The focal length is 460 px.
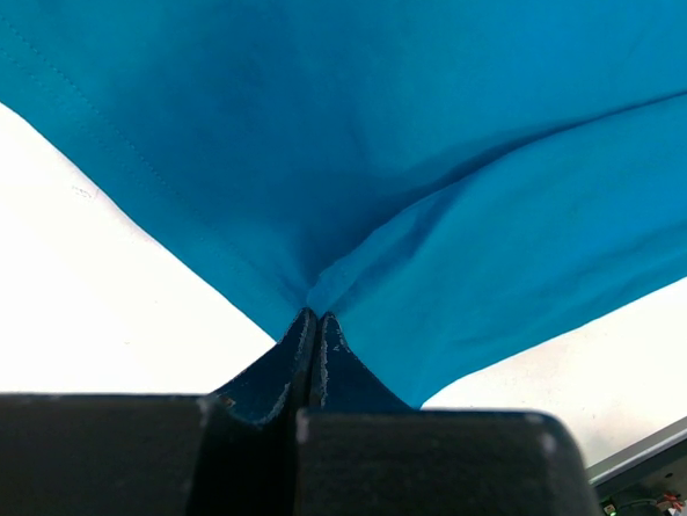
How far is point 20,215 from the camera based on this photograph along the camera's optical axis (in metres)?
0.163

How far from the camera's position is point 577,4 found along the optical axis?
16.4cm

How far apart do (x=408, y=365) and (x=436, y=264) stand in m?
0.059

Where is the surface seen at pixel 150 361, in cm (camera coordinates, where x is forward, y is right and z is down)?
(20.7, -9.0, 4.8)

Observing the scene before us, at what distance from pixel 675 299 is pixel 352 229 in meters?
0.201

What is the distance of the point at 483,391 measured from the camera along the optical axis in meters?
0.266

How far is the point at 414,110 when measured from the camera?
0.173m

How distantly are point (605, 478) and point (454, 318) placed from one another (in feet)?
0.769

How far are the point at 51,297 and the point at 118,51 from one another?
4.01 inches

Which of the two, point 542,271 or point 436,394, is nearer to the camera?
point 542,271

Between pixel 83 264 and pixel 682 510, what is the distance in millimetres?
503

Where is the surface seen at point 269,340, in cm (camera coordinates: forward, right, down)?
(21.6, -3.5, 3.9)

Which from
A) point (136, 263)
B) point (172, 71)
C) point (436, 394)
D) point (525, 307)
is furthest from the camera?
point (436, 394)

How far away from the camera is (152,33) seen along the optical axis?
14.2cm

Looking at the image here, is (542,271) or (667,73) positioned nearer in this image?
(667,73)

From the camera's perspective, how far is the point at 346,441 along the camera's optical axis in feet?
0.104

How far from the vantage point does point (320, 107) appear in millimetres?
165

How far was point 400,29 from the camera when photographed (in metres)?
0.157

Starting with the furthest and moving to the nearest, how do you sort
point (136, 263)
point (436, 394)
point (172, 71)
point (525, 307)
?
point (436, 394) → point (525, 307) → point (136, 263) → point (172, 71)

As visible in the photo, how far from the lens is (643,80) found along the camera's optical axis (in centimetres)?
18.4

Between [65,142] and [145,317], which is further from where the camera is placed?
[145,317]

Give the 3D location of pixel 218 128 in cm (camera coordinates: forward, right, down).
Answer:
(16.2, -4.5, -4.6)

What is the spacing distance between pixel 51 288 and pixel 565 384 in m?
0.282
